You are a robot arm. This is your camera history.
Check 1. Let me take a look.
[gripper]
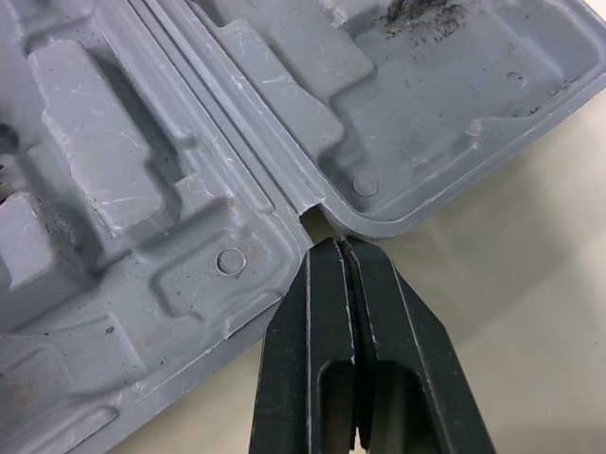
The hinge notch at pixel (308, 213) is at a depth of 0.107 m.
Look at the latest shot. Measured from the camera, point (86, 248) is 0.101 m away.
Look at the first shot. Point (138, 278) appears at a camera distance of 0.101 m.
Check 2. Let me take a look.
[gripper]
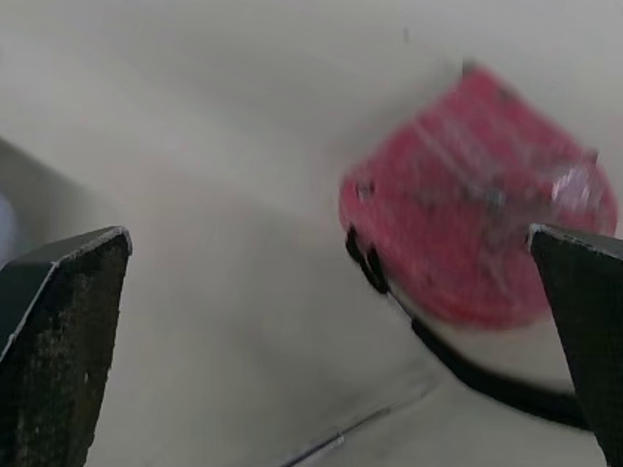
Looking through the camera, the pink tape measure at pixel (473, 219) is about 0.139 m away.
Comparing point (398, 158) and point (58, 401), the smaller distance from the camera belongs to point (58, 401).
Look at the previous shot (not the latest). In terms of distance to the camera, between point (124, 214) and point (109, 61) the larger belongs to point (109, 61).
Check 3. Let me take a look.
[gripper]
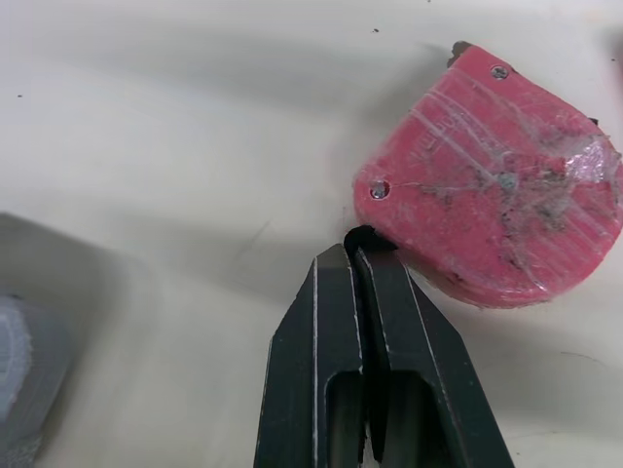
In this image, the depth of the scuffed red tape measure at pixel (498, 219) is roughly 0.088 m.
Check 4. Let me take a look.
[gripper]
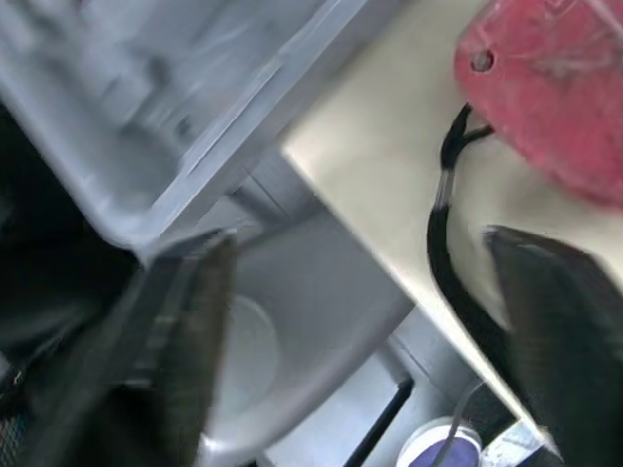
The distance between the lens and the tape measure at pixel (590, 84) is 0.088 m.
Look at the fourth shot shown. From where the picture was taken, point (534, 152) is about 0.093 m away.
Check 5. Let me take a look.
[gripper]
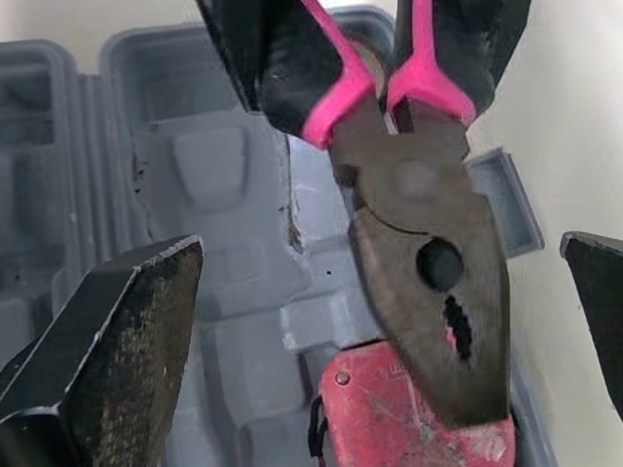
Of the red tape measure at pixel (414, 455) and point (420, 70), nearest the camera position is point (420, 70).
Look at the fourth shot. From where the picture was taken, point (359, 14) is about 0.095 m away.
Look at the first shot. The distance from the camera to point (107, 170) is 0.098 m.
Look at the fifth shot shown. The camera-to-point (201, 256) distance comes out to 0.105 m.
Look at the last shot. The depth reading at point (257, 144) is 0.197 m.
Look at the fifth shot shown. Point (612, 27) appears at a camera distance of 0.247 m.
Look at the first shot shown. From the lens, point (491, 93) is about 0.121 m away.
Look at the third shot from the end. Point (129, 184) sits 0.112 m from the camera.
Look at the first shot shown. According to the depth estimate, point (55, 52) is 0.113 m from the camera.
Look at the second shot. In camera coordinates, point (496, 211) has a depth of 0.139 m.
